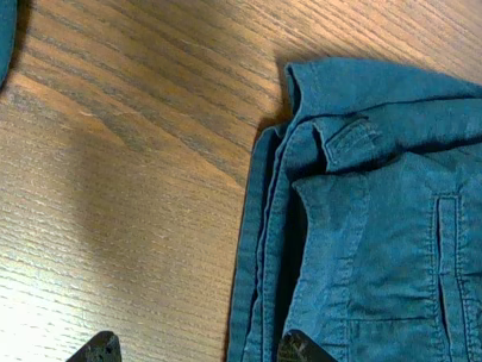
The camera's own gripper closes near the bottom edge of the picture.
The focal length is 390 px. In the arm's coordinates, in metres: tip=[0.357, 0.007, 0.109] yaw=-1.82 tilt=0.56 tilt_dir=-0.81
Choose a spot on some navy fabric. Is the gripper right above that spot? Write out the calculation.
Navy fabric: pixel (407, 251)
Spot straight below the gripper: (128, 279)
Gap right in the image ≈ 0.166 m
Gap up in the image ≈ 0.013 m
Image right, in the arm's axes = (cos(yaw), sin(yaw)) = (cos(-1.82), sin(-1.82)) = (-0.247, -0.969)
Image up, in the arm's axes = (-sin(yaw), cos(yaw)) = (0.969, -0.247)
Move = gap right × image right + gap up × image up = 0.166 × (-0.247, -0.969) + 0.013 × (0.969, -0.247) = (-0.028, -0.164) m
New position = tip + move = (0.357, 0.007) + (-0.028, -0.164) = (0.329, -0.157) m
Distance to move = √((-0.028)² + (-0.164)²) = 0.166 m
Lined up (within 0.02 m)? 0.166 ≥ 0.02, so no
